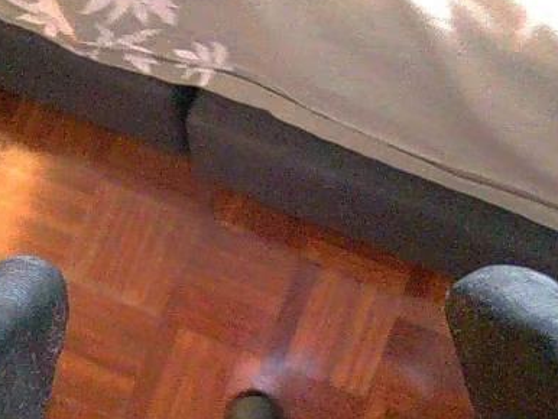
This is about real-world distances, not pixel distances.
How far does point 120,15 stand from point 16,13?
108 mm

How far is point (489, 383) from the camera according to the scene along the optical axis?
0.306ft

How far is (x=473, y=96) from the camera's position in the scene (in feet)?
1.084

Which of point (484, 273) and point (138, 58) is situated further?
point (138, 58)

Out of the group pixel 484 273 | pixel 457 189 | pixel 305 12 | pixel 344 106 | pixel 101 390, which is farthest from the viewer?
pixel 101 390

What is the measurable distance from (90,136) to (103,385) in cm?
29.9

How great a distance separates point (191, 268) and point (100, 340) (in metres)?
0.137

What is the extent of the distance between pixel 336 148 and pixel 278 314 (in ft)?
0.945

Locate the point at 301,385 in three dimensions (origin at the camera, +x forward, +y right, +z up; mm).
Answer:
(671, 25, -205)

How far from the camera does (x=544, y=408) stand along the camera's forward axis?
77mm

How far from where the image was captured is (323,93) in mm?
373

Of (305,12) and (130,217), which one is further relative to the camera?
(130,217)

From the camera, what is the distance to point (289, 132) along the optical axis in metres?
0.457

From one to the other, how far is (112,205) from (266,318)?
22.9 cm

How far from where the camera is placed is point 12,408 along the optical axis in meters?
0.070

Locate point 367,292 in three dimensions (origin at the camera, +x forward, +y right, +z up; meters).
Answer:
(0.694, 0.103, -0.099)

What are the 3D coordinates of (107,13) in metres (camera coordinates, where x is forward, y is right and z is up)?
(0.377, -0.111, 0.126)

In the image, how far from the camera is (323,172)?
1.525 ft

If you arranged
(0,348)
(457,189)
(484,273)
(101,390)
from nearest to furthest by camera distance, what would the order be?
1. (0,348)
2. (484,273)
3. (457,189)
4. (101,390)

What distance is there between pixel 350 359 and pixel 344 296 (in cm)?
7.3

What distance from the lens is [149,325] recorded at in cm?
66.7

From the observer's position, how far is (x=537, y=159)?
14.09 inches

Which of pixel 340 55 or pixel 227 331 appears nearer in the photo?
pixel 340 55
